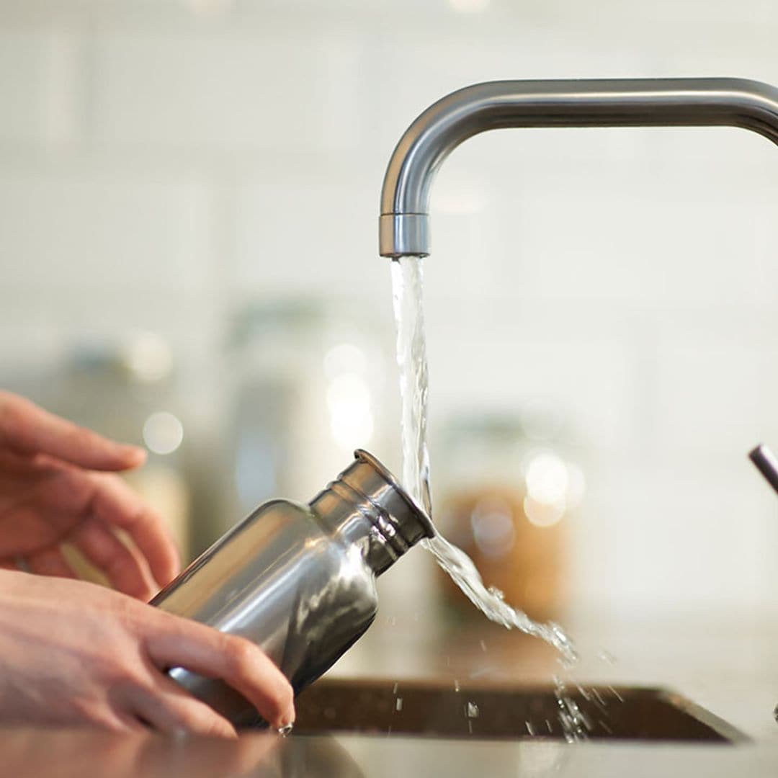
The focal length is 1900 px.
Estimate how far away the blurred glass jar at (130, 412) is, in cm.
176.3
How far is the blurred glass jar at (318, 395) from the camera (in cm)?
177.0
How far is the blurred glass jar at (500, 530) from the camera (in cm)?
178.1
